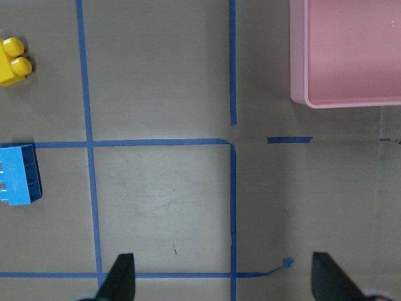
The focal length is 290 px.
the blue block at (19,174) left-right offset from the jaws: left by 30.6 cm
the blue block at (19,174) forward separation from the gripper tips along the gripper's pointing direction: 30.1 cm
